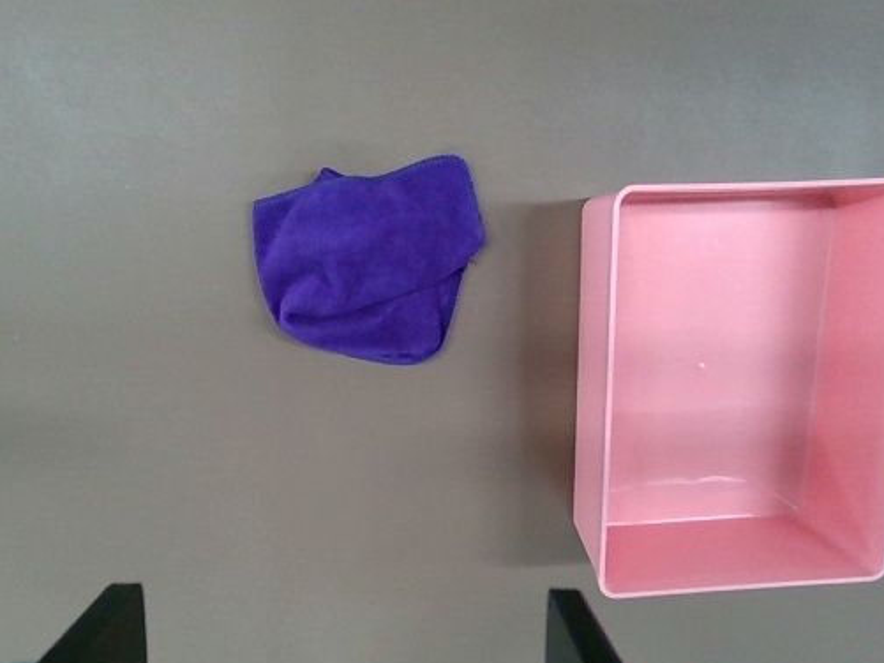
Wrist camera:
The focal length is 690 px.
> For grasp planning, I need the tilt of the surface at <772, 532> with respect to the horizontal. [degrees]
84
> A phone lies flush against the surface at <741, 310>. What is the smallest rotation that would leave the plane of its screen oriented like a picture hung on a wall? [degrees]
89
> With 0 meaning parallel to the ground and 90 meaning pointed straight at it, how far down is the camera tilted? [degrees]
77
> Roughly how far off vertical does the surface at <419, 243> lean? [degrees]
83
